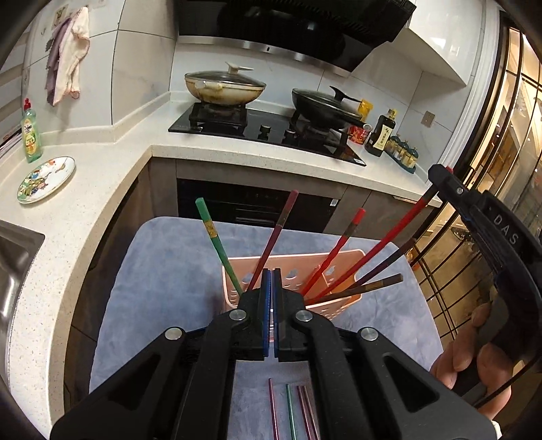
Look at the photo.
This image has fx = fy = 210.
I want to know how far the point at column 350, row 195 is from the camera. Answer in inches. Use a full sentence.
The point at column 350, row 195 sits 29.6 inches from the camera.
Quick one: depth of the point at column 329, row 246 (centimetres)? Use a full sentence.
The range from the camera to the point at column 329, row 246 is 46.7 centimetres.
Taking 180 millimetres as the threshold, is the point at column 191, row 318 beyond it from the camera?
Yes.
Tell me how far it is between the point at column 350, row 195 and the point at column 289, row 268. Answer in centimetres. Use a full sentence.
The estimated distance from the point at column 289, row 268 to the point at column 350, row 195 is 59.4 centimetres.
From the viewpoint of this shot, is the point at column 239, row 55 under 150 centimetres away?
Yes.
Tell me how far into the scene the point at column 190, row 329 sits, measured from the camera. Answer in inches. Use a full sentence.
From where the picture was taken, the point at column 190, row 329 is about 10.6 inches away.
